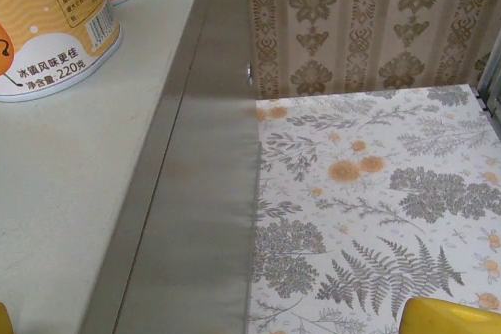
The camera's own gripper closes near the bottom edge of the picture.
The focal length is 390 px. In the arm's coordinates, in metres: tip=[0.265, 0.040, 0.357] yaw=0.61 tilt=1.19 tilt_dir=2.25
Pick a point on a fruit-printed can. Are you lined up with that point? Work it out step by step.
Fruit-printed can: pixel (17, 1)
Spot straight below the gripper: (206, 320)
Offset right in the image ≈ -0.057 m
Offset up in the image ≈ 0.101 m
Image right, in the arm's axes = (cos(yaw), sin(yaw)) = (cos(0.61), sin(0.61)) = (0.820, 0.573)
Image up, in the arm's axes = (-sin(yaw), cos(yaw)) = (-0.573, 0.820)
Move = offset right * image right + offset up * image up = -0.057 * (0.820, 0.573) + 0.101 * (-0.573, 0.820) = (-0.105, 0.050) m
Goal = tip + move = (0.265, 0.040) + (-0.105, 0.050) = (0.160, 0.090) m
Distance to move = sqrt((-0.105)^2 + 0.050^2) = 0.116 m
Lined up (within 0.02 m)? 0.116 >= 0.02, so no
